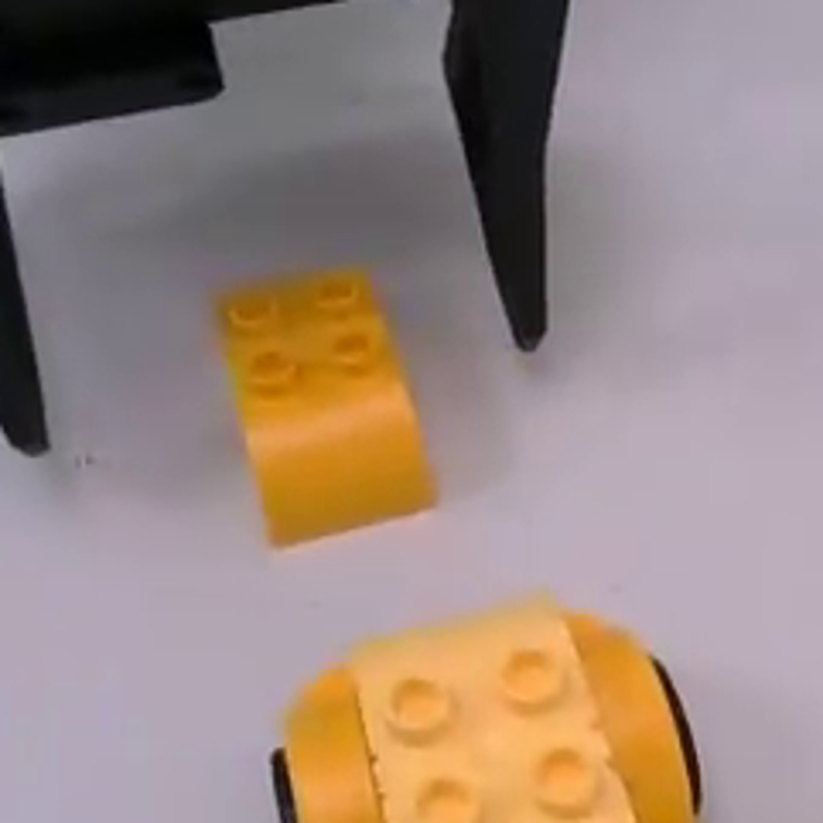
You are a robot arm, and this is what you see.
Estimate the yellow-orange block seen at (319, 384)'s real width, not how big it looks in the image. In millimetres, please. Approx. 30 mm
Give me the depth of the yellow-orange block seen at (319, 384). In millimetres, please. Approx. 249 mm
